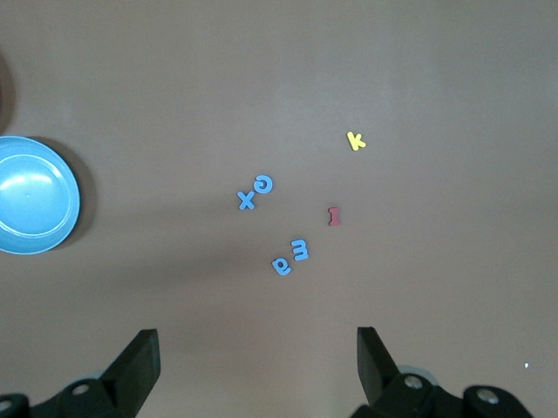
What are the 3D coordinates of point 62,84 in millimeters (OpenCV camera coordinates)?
(-364, -210, 557)

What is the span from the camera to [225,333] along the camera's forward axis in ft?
2.08

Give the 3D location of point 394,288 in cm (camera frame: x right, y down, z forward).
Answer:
(21.2, 14.6, 62.7)

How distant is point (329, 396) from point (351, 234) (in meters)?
0.33

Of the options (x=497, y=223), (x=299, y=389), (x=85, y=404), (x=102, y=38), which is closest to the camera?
(x=85, y=404)

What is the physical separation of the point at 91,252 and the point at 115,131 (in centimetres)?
22.2

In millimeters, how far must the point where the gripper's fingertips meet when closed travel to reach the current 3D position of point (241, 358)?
531

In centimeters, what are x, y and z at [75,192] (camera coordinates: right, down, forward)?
(-35.1, -3.0, 57.2)

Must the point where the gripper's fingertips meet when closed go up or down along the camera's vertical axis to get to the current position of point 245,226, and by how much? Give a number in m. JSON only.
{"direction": "up", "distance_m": 0.030}

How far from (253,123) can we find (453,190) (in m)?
0.38

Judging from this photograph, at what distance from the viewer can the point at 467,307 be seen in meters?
0.64

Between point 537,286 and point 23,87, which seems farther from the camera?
point 537,286

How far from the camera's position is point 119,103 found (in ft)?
1.85

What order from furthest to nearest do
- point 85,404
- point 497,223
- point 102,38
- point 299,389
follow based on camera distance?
point 299,389, point 497,223, point 102,38, point 85,404

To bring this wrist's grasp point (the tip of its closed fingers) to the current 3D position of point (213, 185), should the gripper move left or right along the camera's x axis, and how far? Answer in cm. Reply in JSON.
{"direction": "left", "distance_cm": 10.7}

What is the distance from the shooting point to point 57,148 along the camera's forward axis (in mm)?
573

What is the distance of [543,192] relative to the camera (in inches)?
23.84

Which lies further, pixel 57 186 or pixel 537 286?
pixel 537 286

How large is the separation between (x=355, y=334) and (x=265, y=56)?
1.731 ft

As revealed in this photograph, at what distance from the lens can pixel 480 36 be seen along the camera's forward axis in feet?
1.84

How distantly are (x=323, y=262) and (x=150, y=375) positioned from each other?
0.49 metres

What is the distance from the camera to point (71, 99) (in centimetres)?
56.1

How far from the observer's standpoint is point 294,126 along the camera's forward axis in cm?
57.7

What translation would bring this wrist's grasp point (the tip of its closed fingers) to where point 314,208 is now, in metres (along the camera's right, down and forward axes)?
(0.070, -0.063, 0.436)

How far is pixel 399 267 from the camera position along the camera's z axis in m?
0.62

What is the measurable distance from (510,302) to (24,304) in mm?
909

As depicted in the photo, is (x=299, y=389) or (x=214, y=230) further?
(x=299, y=389)
